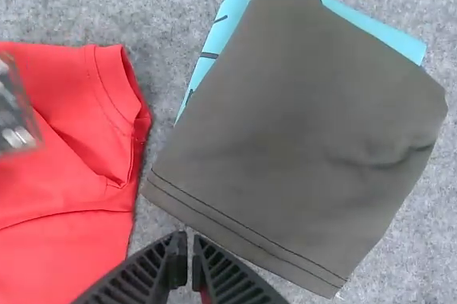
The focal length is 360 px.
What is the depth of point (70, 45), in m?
0.269
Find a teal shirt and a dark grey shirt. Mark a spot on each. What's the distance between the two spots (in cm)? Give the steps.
Teal shirt: at (224, 40), depth ≈ 24.6 cm
Dark grey shirt: at (308, 136), depth ≈ 24.1 cm
Gap across the image ≈ 8.6 cm
Depth gap = 24.6 − 24.1 = 0.5 cm
Total distance = √(gap across the image² + depth gap²) = √(8.6² + 0.5²) = 8.6 cm
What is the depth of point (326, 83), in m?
0.240
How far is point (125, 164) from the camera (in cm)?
24.9
